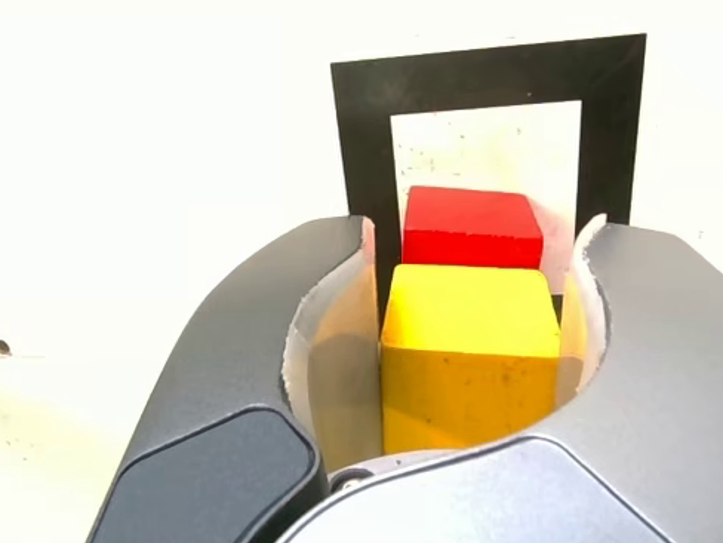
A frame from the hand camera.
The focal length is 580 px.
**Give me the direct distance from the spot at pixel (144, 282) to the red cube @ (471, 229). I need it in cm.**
13.7

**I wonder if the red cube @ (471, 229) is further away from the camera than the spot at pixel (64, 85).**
No.

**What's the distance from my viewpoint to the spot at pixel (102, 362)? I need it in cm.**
25.4

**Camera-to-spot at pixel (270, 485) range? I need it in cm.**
6.4

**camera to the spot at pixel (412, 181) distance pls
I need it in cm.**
20.1

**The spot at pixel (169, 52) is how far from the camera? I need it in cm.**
19.2

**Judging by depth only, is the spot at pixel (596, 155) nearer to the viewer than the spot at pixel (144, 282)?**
Yes.

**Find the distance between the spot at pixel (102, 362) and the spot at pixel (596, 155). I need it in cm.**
21.6

